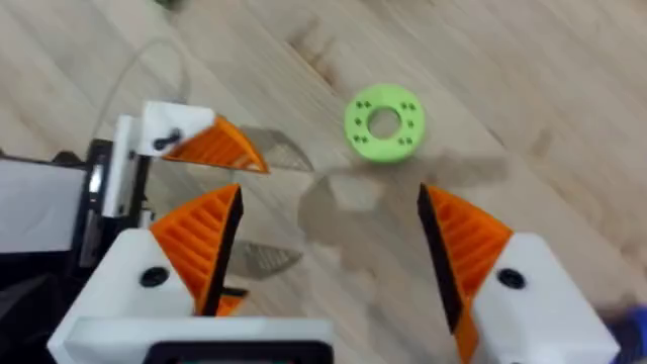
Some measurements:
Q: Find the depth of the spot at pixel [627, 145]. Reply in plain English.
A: Its depth is about 0.402 m.
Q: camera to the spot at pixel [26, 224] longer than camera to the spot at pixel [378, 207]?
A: no
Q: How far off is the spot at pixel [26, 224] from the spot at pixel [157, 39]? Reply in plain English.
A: My estimate is 0.306 m.
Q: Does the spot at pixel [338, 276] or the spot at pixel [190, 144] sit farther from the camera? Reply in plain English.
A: The spot at pixel [338, 276], I'd say.
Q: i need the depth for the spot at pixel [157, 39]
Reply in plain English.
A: 0.455 m, roughly.
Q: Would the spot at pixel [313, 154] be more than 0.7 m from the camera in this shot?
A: no
